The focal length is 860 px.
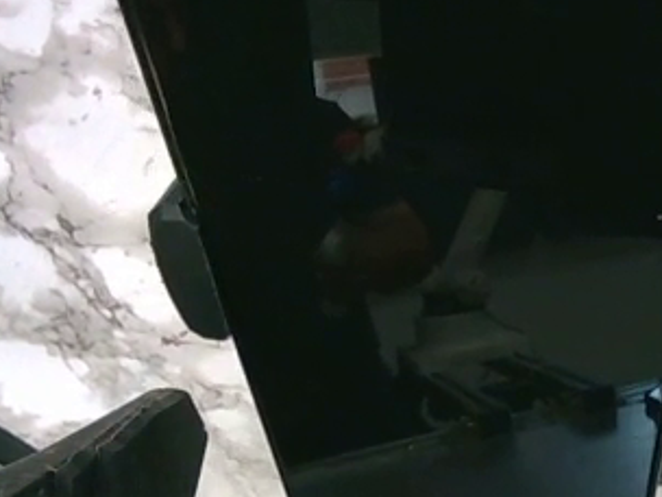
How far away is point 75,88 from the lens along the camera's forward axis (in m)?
0.46

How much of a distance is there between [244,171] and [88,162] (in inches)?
13.86

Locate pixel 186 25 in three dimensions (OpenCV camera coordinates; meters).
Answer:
(-0.016, -0.026, 0.104)

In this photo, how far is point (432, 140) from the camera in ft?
0.35

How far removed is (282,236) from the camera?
12.2 cm

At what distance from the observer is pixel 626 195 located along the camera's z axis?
104 millimetres

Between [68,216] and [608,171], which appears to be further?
[68,216]

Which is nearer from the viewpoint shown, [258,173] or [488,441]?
[258,173]

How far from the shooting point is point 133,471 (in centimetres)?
12.5

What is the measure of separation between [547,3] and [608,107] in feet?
0.05

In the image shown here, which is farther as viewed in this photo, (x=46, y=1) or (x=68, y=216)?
(x=46, y=1)

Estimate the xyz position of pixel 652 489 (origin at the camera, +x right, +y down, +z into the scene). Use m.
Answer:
(0.056, 0.042, 0.141)

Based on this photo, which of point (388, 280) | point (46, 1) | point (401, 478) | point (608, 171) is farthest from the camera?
point (46, 1)

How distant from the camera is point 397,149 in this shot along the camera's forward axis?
0.11 meters

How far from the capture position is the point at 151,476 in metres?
0.13

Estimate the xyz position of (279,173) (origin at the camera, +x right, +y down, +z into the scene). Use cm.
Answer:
(-0.6, -1.0, 11.5)

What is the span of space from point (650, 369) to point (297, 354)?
0.180 ft

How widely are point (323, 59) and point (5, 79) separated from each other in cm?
42.4

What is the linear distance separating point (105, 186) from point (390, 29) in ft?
1.19

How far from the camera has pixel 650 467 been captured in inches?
5.36

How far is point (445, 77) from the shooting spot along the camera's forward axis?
10.1 centimetres

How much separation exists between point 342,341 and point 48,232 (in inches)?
13.68

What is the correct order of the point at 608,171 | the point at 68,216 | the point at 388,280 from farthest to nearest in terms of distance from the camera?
1. the point at 68,216
2. the point at 388,280
3. the point at 608,171
